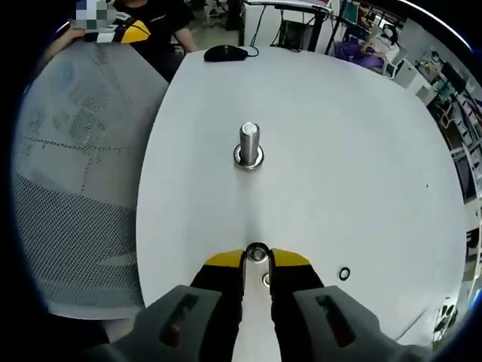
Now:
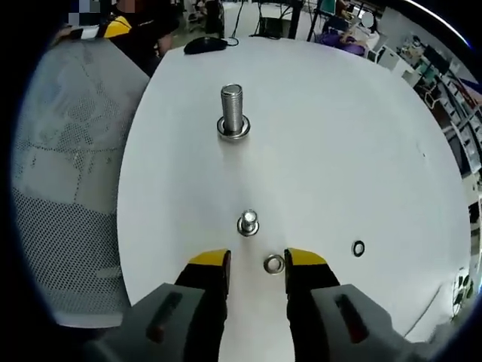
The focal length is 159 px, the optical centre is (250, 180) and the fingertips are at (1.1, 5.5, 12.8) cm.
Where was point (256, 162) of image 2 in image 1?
[266, 192]
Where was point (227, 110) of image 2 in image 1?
[245, 146]
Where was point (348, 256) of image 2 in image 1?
[334, 278]
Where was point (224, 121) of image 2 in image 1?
[240, 150]
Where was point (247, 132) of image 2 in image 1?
[261, 163]
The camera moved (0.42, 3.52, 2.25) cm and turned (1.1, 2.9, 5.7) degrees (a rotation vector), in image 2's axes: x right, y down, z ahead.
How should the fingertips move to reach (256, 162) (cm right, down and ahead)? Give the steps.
Same point in image 1: (266, 192)
Lens distortion: small
With the camera's turn undone = (266, 192) rotated by (-1.1, -2.9, -5.7) degrees = (259, 194)
Disparity in y = 194 − 162 = 32 px
Pixels from centre = 194 − 180 = 14 px
Depth = (focal length × move down − pixels from centre × move ahead) / disparity = (159 × 3.52 − 14 × 2.25) / 32 = (559.68 − 31.5) / 32 = 528.18 / 32 = 16.5 cm
Right of the camera = (x − centre x) × depth / focal length = (256 − 250) × 16.5 / 159 = 0.6 cm
Down from the camera = (y − centre y) × depth / focal length = (162 − 180) × 16.5 / 159 = -1.9 cm
From the fingertips = (right, down, depth) − fingertips = (0.6, -1.9, 16.5) − (1.1, 5.5, 12.8) = (-0.5, -7.4, 3.7) cm
Would the fingertips close on that exact spot? no
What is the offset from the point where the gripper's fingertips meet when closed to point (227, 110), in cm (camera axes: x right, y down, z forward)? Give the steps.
Same point in image 1: (245, 146)
Lens distortion: too large to triangulate
Estimated depth ≈ 14.2 cm
Right of the camera ≈ -2.2 cm
Down from the camera ≈ -6.8 cm
From the fingertips = (right, down, depth) − fingertips = (-2.2, -6.8, 14.2) − (1.1, 5.5, 12.8) = (-3.3, -12.3, 1.4) cm
Would the fingertips close on that exact spot? no
